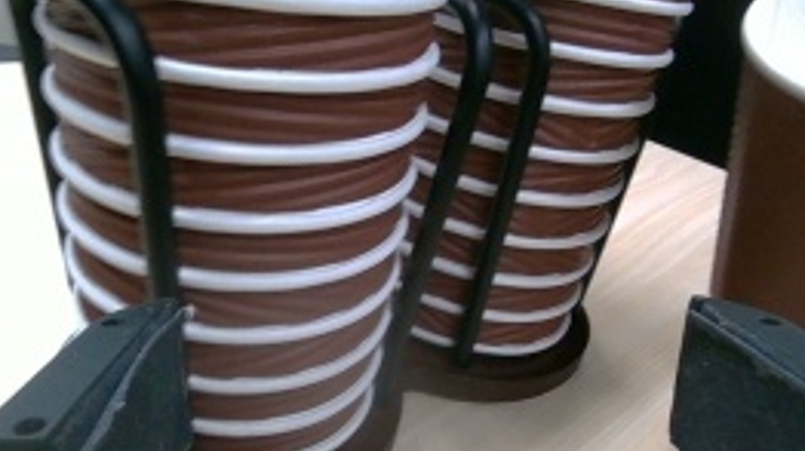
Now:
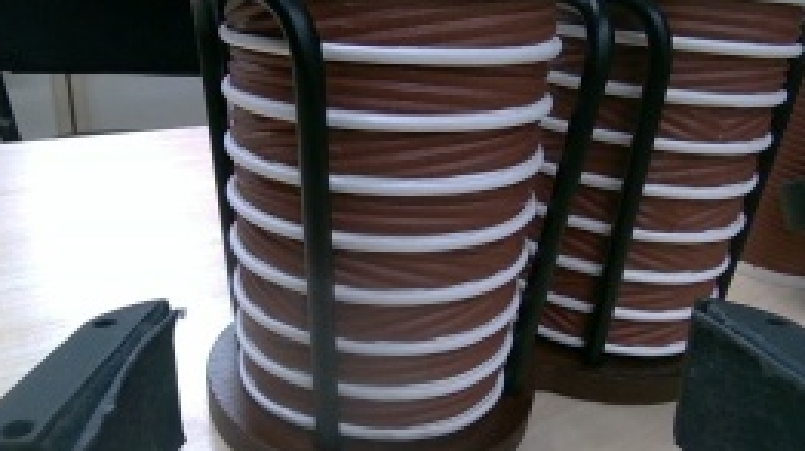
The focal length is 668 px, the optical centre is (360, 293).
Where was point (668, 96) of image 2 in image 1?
[544, 105]
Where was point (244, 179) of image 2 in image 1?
[74, 197]
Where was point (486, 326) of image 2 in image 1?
[354, 353]
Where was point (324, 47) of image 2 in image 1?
[160, 65]
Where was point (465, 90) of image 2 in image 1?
[330, 118]
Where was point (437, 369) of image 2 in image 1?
[301, 401]
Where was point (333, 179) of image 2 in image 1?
[178, 213]
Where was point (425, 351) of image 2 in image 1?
[287, 386]
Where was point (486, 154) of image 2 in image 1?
[354, 184]
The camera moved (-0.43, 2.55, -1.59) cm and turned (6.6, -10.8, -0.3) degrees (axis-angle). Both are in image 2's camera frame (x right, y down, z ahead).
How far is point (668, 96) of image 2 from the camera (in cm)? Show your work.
In image 1: (544, 105)
Lens distortion: small
Corrected for the turn = (544, 105) rotated by (-6.6, 10.8, 0.3) degrees = (683, 177)
Shift in y = 177 - 96 = 81 px
Pixels from centre = 177 - 293 = -116 px
Depth = (focal length * move down - pixels from centre * move ahead) / shift = (668 * 2.55 - (-116) * (-1.59)) / 81 = (1703.4 - 184.44) / 81 = 1518.96 / 81 = 18.8 cm
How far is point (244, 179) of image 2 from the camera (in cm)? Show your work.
In image 1: (74, 197)
Lens distortion: small
Corrected for the turn = (74, 197) rotated by (-6.6, 10.8, 0.3) degrees = (216, 277)
Shift in y = 277 - 179 = 98 px
Pixels from centre = 277 - 293 = -16 px
Depth = (focal length * move down - pixels from centre * move ahead) / shift = (668 * 2.55 - (-16) * (-1.59)) / 98 = (1703.4 - 25.44) / 98 = 1677.96 / 98 = 17.1 cm
